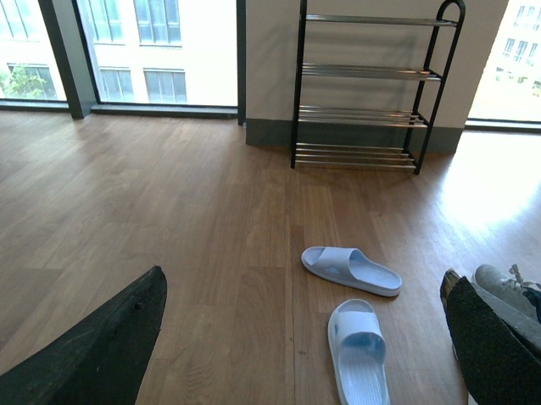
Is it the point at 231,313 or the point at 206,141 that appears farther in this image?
the point at 206,141

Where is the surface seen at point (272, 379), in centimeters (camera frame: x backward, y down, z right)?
(-59.9, 31.7, 0.4)

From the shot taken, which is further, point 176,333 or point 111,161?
point 111,161

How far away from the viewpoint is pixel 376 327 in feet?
2.128

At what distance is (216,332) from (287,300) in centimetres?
17.0

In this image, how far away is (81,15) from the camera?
182.4cm

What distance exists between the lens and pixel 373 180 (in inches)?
49.42

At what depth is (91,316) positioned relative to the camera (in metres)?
0.077

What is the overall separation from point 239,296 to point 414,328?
0.377 meters

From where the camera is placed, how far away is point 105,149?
147.8 centimetres

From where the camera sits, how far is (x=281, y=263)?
849 mm

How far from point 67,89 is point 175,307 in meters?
1.674

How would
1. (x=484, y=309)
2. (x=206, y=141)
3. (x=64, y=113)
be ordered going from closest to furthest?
(x=484, y=309) < (x=206, y=141) < (x=64, y=113)

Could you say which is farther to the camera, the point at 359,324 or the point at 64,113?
the point at 64,113

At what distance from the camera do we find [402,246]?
0.917 meters

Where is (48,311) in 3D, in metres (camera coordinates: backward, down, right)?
(-0.713, 0.233, -0.475)

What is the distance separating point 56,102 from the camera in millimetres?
2038

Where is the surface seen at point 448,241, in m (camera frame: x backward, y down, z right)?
(-0.936, 0.110, 0.494)

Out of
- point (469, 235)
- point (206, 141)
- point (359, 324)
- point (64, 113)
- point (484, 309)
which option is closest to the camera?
point (484, 309)

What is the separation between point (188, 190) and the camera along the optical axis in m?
1.172

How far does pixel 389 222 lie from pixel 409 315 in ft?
1.147

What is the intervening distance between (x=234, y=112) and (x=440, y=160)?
1077 millimetres

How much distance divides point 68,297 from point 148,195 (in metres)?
0.464
